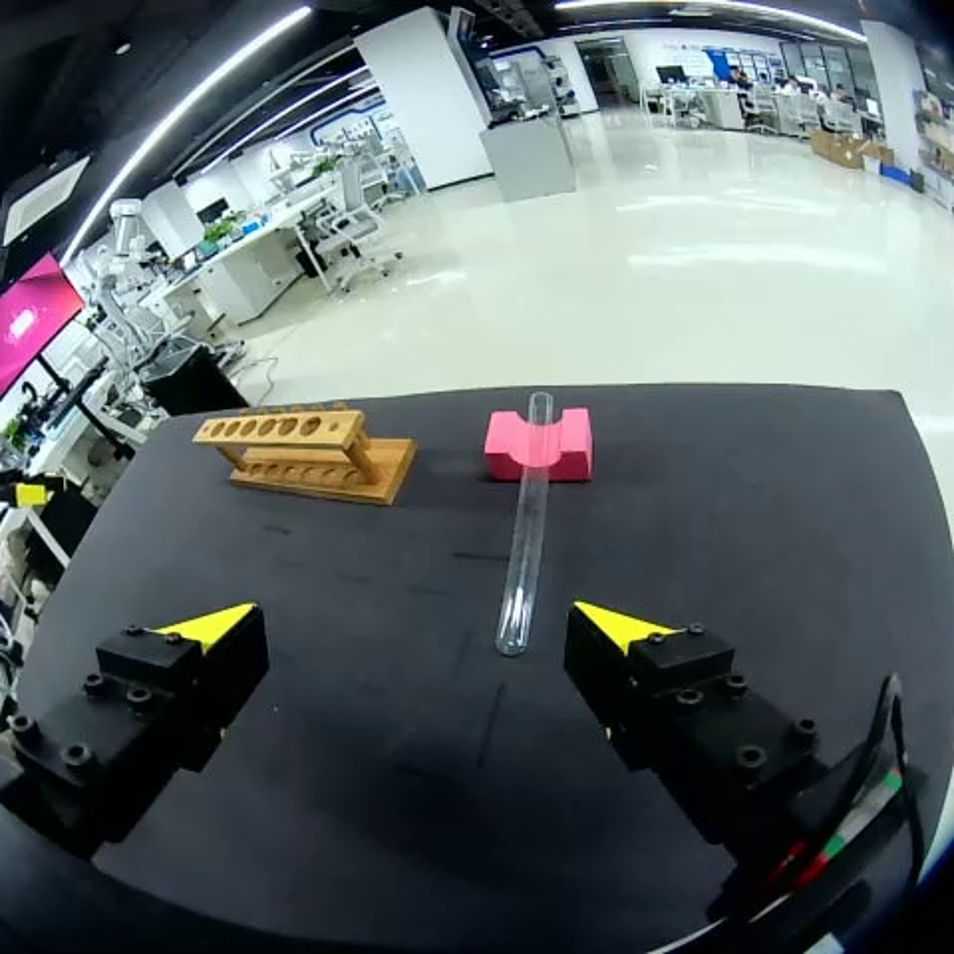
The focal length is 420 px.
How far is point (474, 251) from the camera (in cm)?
266.1
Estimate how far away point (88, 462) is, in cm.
212.7
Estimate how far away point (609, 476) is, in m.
0.30
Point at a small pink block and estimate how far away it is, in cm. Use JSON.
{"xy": [565, 452], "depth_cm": 29.4}
